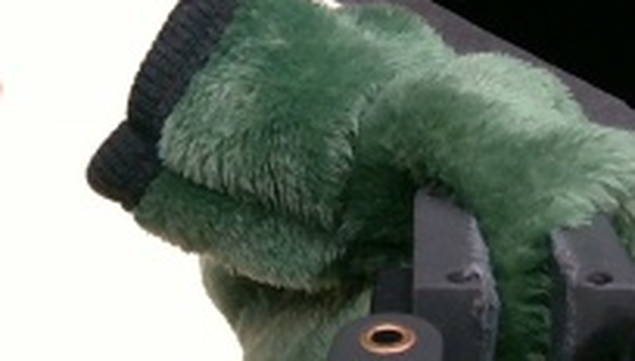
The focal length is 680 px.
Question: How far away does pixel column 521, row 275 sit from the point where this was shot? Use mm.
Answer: 85 mm

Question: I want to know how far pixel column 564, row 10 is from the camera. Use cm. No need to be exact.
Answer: 110 cm

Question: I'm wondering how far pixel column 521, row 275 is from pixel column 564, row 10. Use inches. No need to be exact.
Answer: 45 in

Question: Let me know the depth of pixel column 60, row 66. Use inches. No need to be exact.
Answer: 18 in

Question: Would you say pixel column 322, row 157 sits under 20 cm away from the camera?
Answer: Yes

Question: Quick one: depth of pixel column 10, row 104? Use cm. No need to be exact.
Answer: 42 cm

